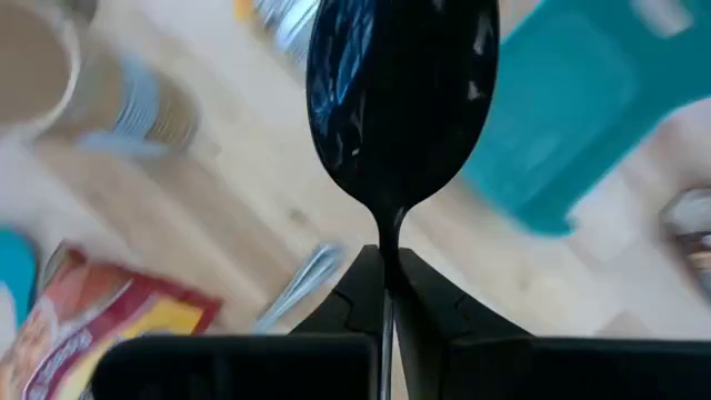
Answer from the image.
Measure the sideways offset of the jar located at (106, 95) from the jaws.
left by 0.121 m
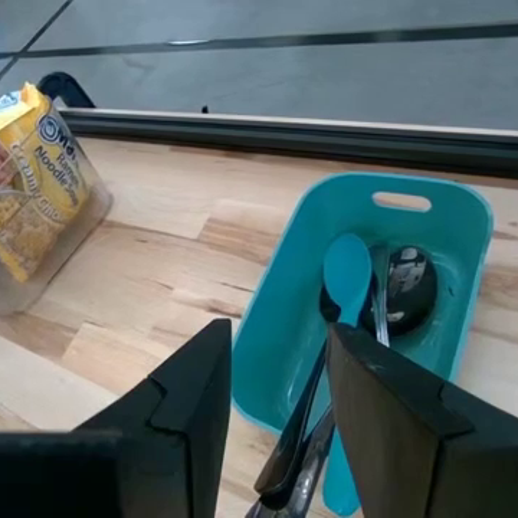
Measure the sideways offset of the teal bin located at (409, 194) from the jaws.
right by 0.087 m
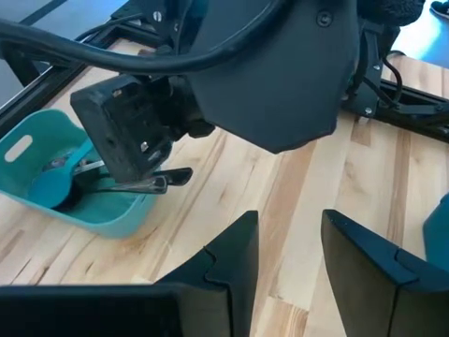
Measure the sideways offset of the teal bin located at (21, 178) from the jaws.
left by 0.272 m
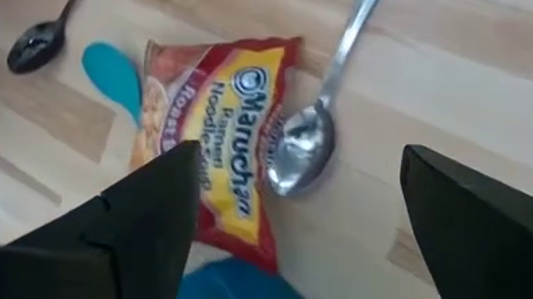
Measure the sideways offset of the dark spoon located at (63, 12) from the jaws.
left by 0.180 m
